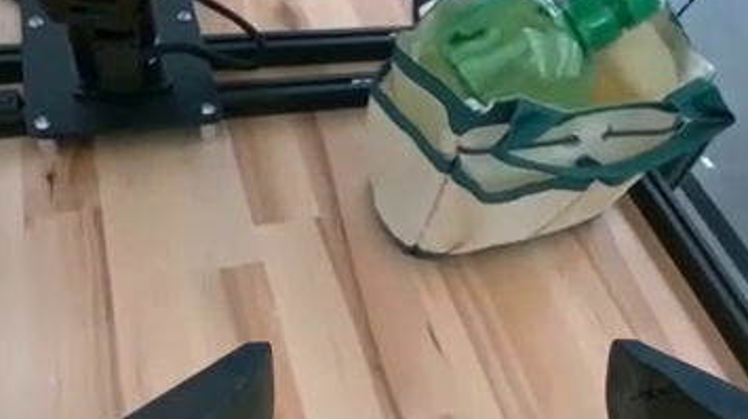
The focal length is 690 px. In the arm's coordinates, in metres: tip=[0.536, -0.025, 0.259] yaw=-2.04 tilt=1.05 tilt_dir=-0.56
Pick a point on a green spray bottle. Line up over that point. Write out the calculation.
Green spray bottle: pixel (523, 32)
Going straight down, the gripper lands: below the picture
Offset right in the picture ≈ 0.086 m
Offset up in the picture ≈ 0.277 m
Picture right, in the arm's axes = (cos(yaw), sin(yaw)) = (cos(-2.04), sin(-2.04)) = (-0.452, -0.892)
Picture up, in the arm's axes = (-sin(yaw), cos(yaw)) = (0.892, -0.452)
Move = offset right · picture right + offset up · picture up = 0.086 · (-0.452, -0.892) + 0.277 · (0.892, -0.452) = (0.208, -0.202) m
Goal = tip + move = (0.536, -0.025) + (0.208, -0.202) = (0.744, -0.227) m
Distance to move = √(0.208² + (-0.202)²) = 0.290 m
Lined up already (within 0.02 m)? 0.290 ≥ 0.02, so no
